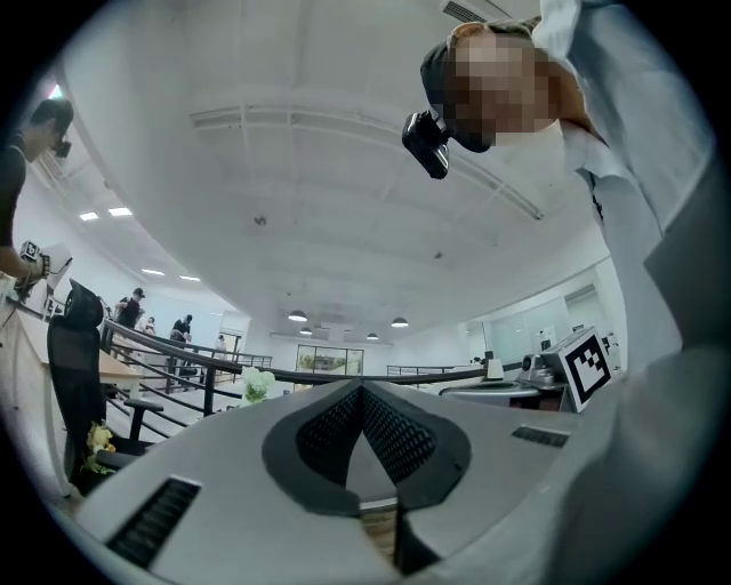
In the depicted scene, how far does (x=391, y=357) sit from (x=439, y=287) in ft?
13.56

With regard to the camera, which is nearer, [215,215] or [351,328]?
[215,215]

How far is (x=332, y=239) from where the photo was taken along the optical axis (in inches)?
146.58

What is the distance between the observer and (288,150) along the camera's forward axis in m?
1.89

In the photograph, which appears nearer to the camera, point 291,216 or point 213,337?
point 291,216

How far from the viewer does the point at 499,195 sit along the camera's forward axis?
2.15 metres

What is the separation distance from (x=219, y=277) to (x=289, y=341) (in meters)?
5.12

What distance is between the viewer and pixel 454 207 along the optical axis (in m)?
2.72

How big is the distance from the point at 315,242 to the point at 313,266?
104.5 cm

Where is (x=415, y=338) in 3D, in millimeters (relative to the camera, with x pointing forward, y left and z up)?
(6876, -2025, -1883)

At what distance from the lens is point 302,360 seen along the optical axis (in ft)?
23.20

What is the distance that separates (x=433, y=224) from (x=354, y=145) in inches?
80.93

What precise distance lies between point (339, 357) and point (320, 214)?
615.0 centimetres

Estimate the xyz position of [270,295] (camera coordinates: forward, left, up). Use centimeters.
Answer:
(582.8, 350.8, -7.0)

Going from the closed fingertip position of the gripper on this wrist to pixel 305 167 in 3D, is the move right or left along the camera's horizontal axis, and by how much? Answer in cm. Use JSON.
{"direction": "left", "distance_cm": 91.9}

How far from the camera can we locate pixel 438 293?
17.728ft

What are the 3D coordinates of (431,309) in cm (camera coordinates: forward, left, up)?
(569.5, -222.6, -53.8)

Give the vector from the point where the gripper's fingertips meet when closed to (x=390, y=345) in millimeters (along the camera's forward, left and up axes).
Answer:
(7818, -1117, -2423)

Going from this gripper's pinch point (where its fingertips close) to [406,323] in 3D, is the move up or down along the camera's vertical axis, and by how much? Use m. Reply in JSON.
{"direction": "down", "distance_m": 0.906}

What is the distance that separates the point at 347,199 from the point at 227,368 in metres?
2.88

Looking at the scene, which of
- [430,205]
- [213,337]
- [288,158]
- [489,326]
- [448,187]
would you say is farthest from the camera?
[489,326]

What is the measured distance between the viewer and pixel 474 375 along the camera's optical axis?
1.44 m

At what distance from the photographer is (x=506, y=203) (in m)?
2.39

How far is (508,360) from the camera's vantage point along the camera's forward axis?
4279 mm

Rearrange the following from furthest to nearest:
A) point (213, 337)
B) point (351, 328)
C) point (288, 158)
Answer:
point (351, 328) → point (213, 337) → point (288, 158)

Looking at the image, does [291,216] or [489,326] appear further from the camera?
[489,326]

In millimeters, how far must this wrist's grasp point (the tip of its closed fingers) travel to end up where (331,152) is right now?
2786
